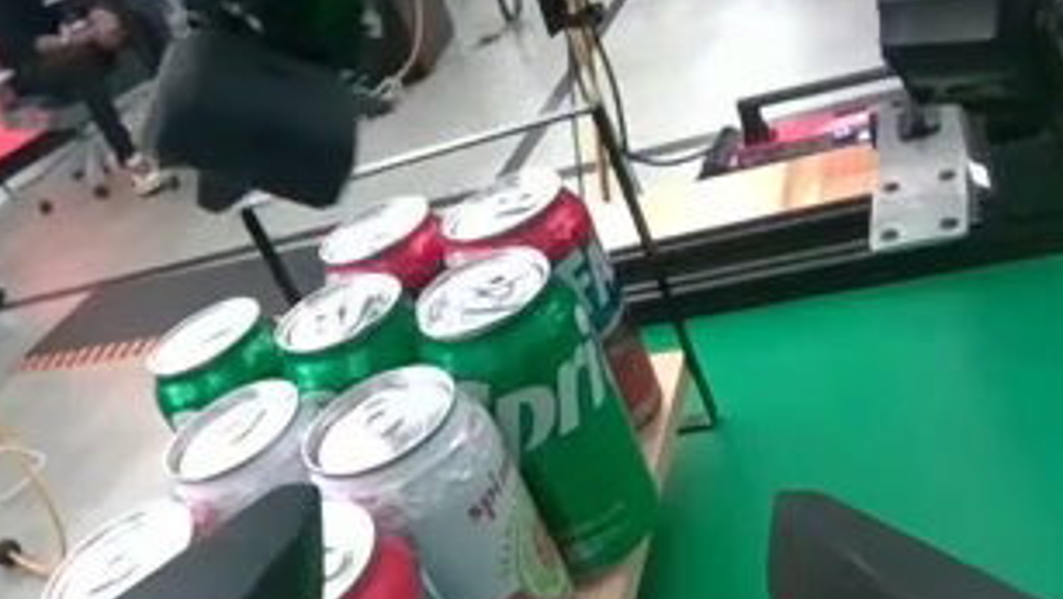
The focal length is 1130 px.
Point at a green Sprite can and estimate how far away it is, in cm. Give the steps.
Location: (209, 358)
Endpoints: (156, 386), (267, 329)
Apparent size = sqrt((267 - 156)^2 + (386 - 329)^2) = 125 px
Actual size: about 5.2 cm
Depth = focal length * actual size / apparent size = 1130 * 5.2 / 125 = 47.0 cm
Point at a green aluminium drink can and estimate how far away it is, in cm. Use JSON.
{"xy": [510, 341], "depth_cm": 39.3}
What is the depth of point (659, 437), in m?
0.502
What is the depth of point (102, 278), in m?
3.944
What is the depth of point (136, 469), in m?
2.699
